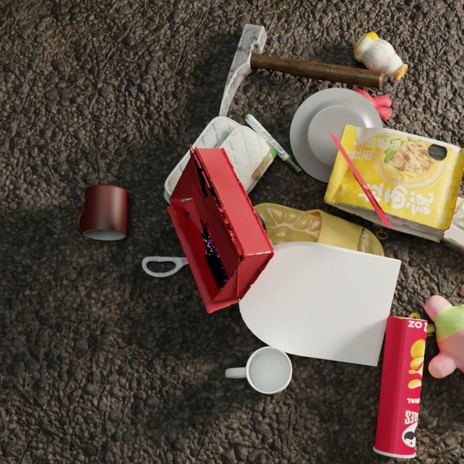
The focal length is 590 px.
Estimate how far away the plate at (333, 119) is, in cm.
111.2
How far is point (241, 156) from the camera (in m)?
1.04
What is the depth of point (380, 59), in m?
1.14
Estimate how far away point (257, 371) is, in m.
0.95
